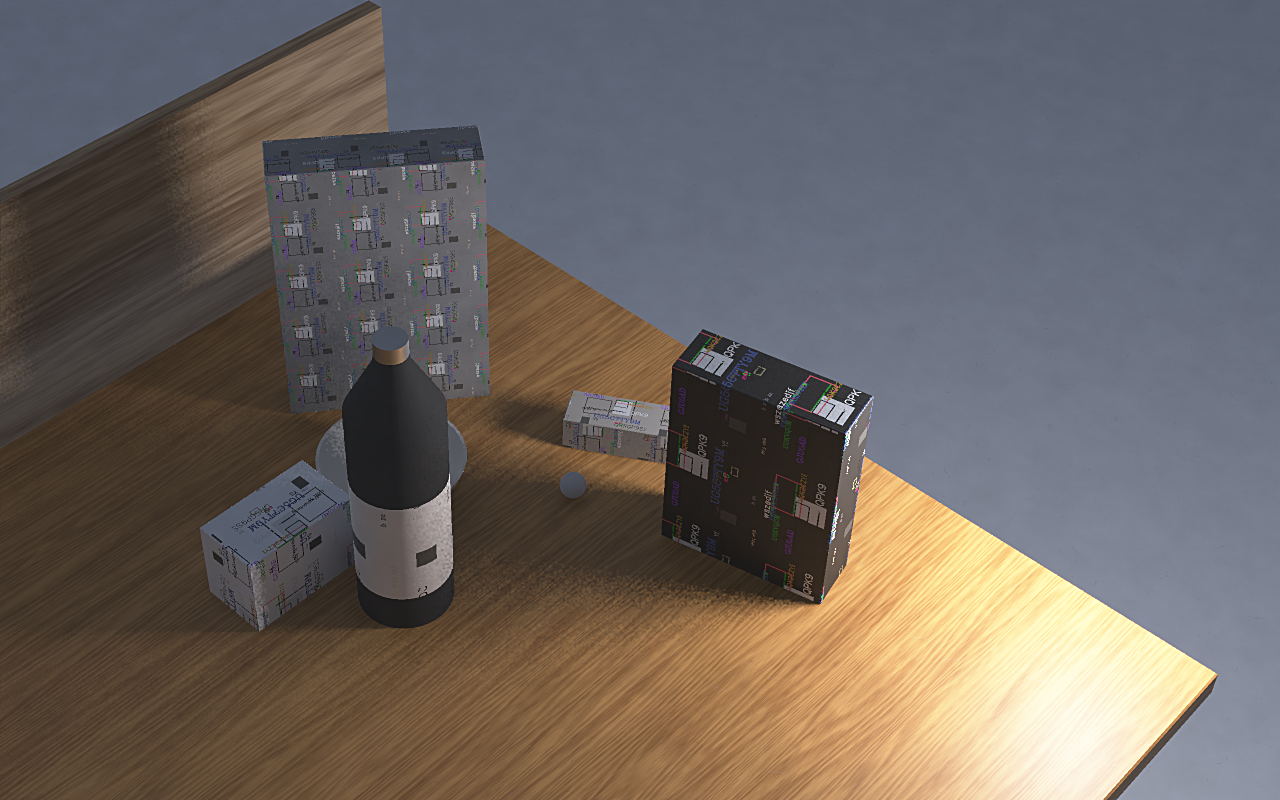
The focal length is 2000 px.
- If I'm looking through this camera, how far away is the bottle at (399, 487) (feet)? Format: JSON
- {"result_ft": 5.5}
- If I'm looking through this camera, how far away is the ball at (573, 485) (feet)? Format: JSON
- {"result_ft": 6.3}
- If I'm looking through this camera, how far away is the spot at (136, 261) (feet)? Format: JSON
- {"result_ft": 6.9}
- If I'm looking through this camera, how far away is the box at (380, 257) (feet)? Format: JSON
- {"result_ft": 6.2}
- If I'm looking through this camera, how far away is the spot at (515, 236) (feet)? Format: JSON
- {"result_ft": 10.9}
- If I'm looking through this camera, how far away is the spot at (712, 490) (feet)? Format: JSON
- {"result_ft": 6.0}
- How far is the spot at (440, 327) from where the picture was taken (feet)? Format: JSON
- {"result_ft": 6.4}
